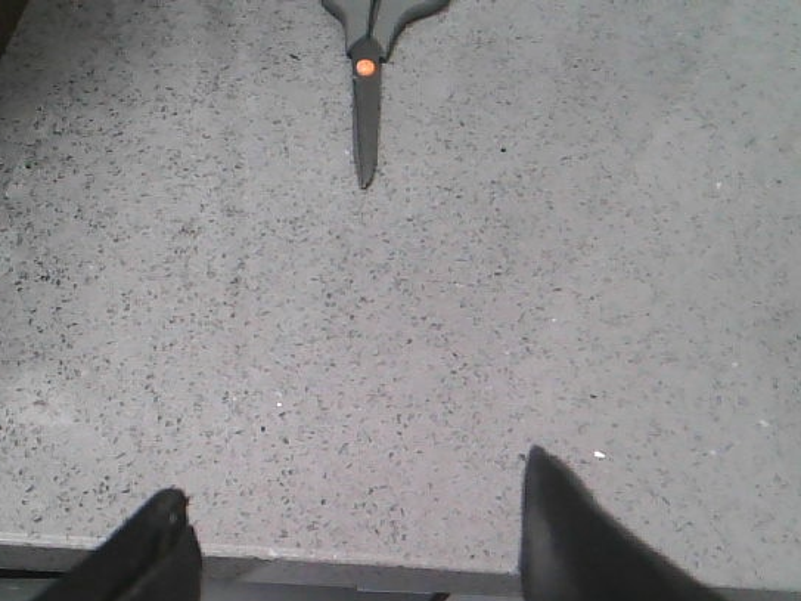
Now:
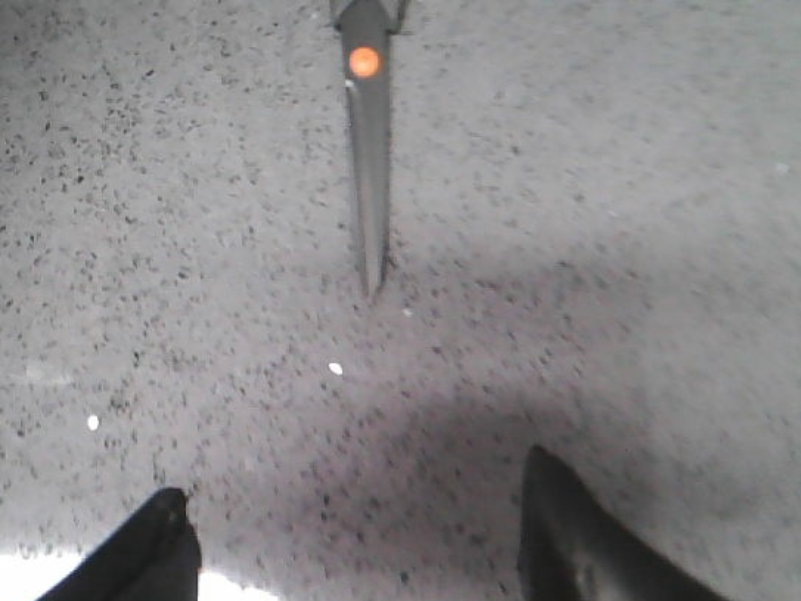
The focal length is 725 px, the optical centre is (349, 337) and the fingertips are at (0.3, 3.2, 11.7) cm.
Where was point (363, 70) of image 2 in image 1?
[365, 72]
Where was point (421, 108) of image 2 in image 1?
[401, 99]
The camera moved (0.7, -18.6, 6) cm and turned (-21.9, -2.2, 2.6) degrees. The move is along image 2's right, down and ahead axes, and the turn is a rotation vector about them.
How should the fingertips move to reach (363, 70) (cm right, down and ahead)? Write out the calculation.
Match in image 1: (365, 72)
Lens distortion: small
With the camera's turn undone = (365, 72) rotated by (21.9, 2.2, -2.6) degrees = (378, -317)
Parallax in y = -317 - 70 = -387 px
Pixels from centre = -317 - 337 = -654 px
Depth = (focal length × move down - pixels from centre × move ahead) / parallax = (725 × (-18.6) - (-654) × 6) / (-387) = (-13485 - (-3924)) / (-387) = -9561 / (-387) = 24.7 cm
Right of the camera = (x - centre x) × depth / focal length = (363 - 349) × 24.7 / 725 = 0.5 cm
Down from the camera = (y - centre y) × depth / focal length = (70 - 337) × 24.7 / 725 = -9.1 cm
From the fingertips = (right, down, depth) - fingertips = (0.5, -9.1, 24.7) - (0.3, 3.2, 11.7) = (0.2, -12.3, 13.0) cm
If I closed now, would that point be between the fingertips? no
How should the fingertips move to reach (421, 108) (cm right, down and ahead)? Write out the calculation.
Match in image 1: (401, 99)
Lens distortion: small
With the camera's turn undone = (401, 99) rotated by (21.9, 2.2, -2.6) degrees = (425, -278)
Parallax in y = -278 - 108 = -386 px
Pixels from centre = -278 - 337 = -615 px
Depth = (focal length × move down - pixels from centre × move ahead) / parallax = (725 × (-18.6) - (-615) × 6) / (-386) = (-13485 - (-3690)) / (-386) = -9795 / (-386) = 25.4 cm
Right of the camera = (x - centre x) × depth / focal length = (421 - 349) × 25.4 / 725 = 2.5 cm
Down from the camera = (y - centre y) × depth / focal length = (108 - 337) × 25.4 / 725 = -8.0 cm
From the fingertips = (right, down, depth) - fingertips = (2.5, -8.0, 25.4) - (0.3, 3.2, 11.7) = (2.2, -11.2, 13.7) cm
If I closed now, would that point be between the fingertips? no
